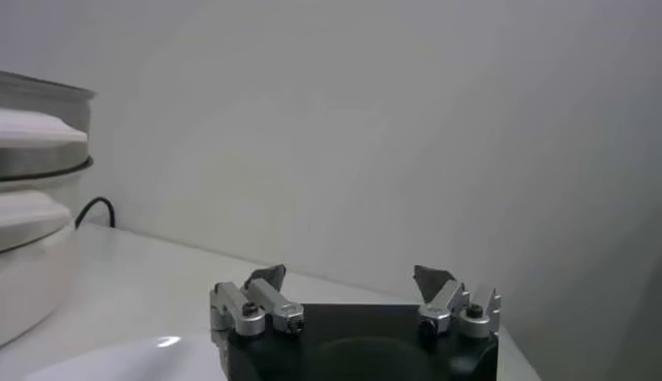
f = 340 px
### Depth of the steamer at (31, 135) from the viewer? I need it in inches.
8.6

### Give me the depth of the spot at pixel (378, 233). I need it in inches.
20.4

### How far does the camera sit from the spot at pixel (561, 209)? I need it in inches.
19.0

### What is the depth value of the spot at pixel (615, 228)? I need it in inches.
18.8

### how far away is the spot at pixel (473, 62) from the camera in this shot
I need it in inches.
18.5

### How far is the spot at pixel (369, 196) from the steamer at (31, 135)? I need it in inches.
15.3

